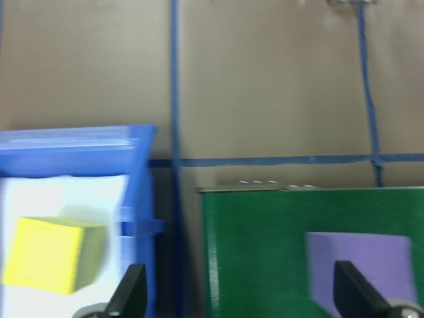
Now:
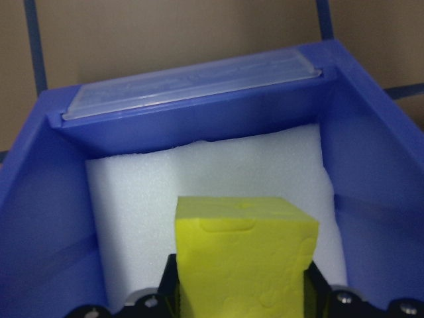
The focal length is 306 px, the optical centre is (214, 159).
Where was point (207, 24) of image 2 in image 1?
[98, 102]
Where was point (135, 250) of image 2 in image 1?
[11, 240]
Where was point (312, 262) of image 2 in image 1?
on the gripper
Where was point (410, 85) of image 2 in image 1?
[220, 159]
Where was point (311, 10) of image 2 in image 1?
[165, 103]
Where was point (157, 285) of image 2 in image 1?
on the gripper
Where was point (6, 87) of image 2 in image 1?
out of view
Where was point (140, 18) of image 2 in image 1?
[57, 93]
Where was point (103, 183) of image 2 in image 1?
[1, 193]
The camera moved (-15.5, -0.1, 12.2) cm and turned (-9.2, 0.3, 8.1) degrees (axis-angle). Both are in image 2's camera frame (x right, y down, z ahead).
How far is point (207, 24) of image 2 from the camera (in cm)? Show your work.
Match in image 1: (98, 102)
Lens distortion: small
Corrected for the turn = (98, 102) rotated by (9.2, -0.3, -8.1) degrees = (81, 67)
Parallax in x = 81 − 207 = -126 px
Pixels from centre = 81 − 214 = -133 px
Depth = (focal length × move right − pixels from centre × move ahead) ÷ parallax = (306 × (-15.5) − (-133) × 12.2) ÷ (-126) = (-4743 − (-1622.6)) ÷ (-126) = -3120.4 ÷ (-126) = 24.8 cm
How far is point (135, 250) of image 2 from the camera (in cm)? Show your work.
Match in image 1: (11, 240)
Lens distortion: small
Corrected for the turn = (11, 240) rotated by (9.2, -0.3, -8.1) degrees = (26, 216)
Parallax in x = 26 − 135 = -109 px
Pixels from centre = 26 − 214 = -188 px
Depth = (focal length × move right − pixels from centre × move ahead) ÷ parallax = (306 × (-15.5) − (-188) × 12.2) ÷ (-109) = (-4743 − (-2293.6)) ÷ (-109) = -2449.4 ÷ (-109) = 22.5 cm
